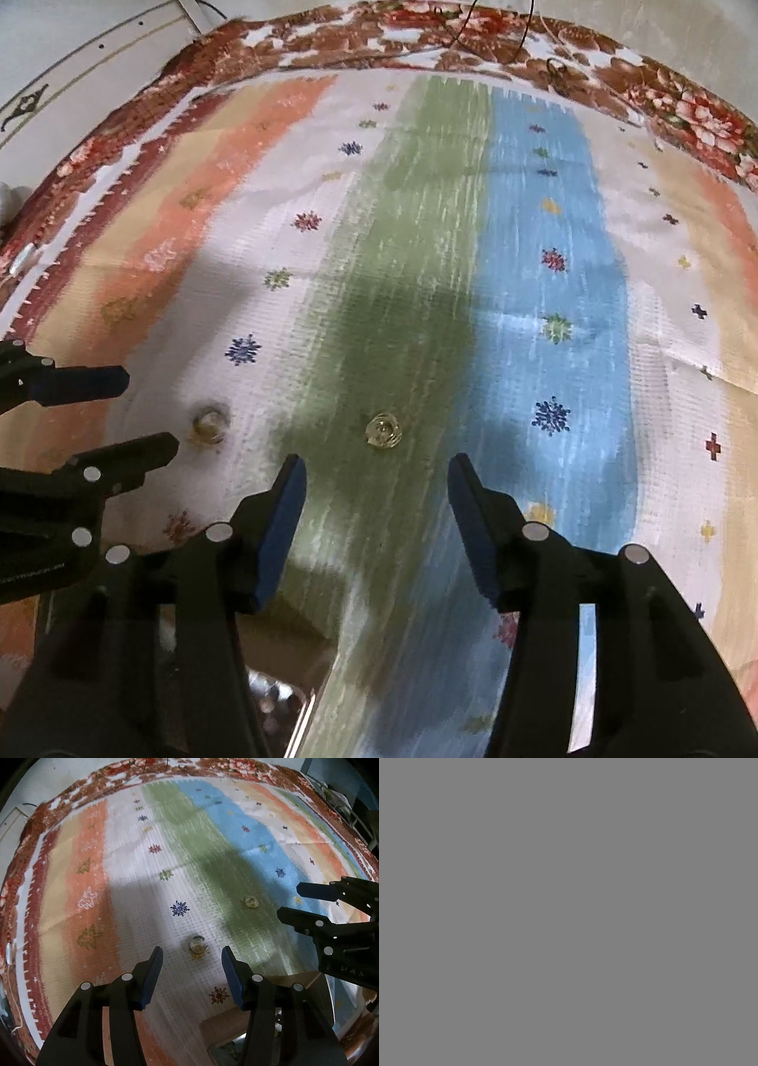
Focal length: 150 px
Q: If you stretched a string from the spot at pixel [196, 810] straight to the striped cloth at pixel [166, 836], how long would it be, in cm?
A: about 12 centimeters
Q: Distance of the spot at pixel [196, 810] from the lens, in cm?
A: about 27 centimeters
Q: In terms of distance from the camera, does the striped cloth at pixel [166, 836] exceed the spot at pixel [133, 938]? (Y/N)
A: Y
